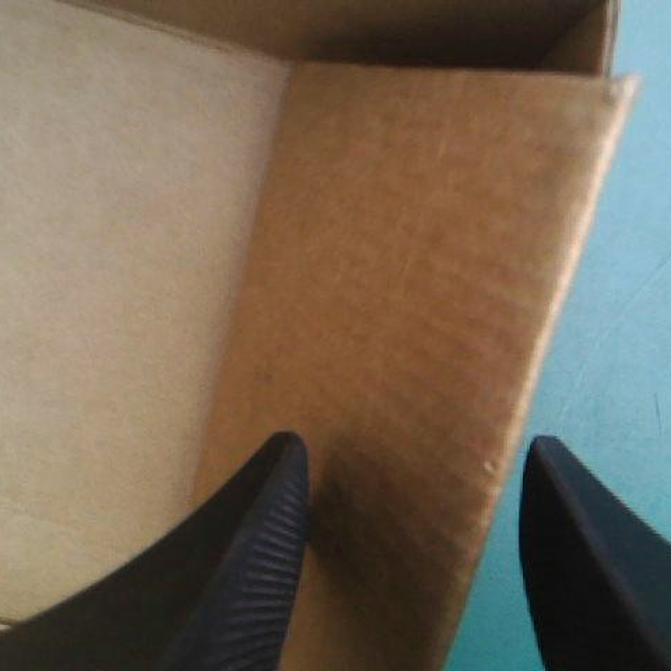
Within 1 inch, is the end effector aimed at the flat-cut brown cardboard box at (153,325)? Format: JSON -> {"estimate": false}
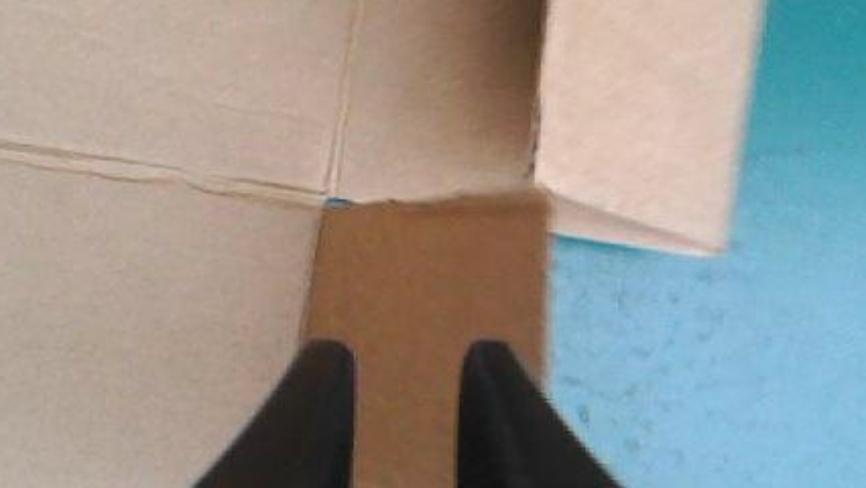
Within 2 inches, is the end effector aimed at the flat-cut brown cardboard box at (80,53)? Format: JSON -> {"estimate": false}
